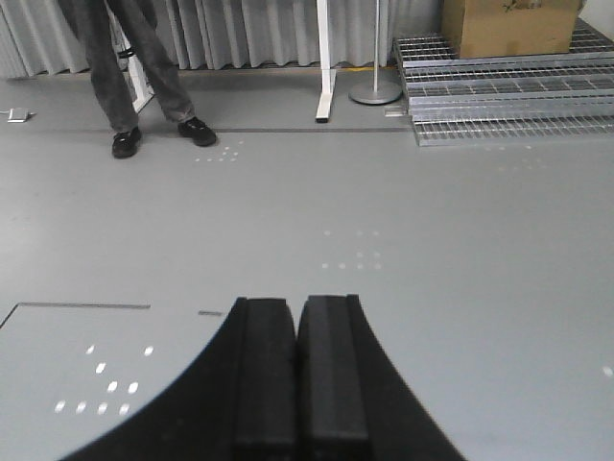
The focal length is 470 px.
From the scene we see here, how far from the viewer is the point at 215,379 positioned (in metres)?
0.106

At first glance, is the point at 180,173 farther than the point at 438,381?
Yes

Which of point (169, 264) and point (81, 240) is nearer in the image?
point (169, 264)

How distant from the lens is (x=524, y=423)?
0.998 metres

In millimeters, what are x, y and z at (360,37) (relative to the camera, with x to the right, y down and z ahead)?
(373, -991, 2762)

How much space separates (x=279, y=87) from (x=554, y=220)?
1653 mm

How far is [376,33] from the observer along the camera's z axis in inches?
92.34

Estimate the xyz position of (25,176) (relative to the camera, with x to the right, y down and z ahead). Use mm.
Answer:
(-1178, -140, 2078)

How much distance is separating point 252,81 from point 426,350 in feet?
6.801

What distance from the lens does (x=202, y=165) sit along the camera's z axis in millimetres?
2030

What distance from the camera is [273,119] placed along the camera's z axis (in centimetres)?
235.8

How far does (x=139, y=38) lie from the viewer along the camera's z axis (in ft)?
6.317

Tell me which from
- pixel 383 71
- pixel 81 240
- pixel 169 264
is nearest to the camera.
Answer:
pixel 169 264

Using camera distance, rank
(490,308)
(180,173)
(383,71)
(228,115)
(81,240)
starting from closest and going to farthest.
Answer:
(490,308)
(81,240)
(180,173)
(228,115)
(383,71)

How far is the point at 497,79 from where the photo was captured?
7.081 ft

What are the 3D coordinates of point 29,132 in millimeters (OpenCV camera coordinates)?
(-1380, -395, 2469)

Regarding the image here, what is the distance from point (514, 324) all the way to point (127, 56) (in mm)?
2182

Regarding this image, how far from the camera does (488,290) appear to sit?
4.301 feet

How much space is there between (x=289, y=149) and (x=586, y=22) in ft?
6.762

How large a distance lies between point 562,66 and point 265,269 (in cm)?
172.8

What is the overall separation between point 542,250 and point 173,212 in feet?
4.072

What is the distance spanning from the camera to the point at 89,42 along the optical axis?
1874mm

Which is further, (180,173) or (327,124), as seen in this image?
(327,124)
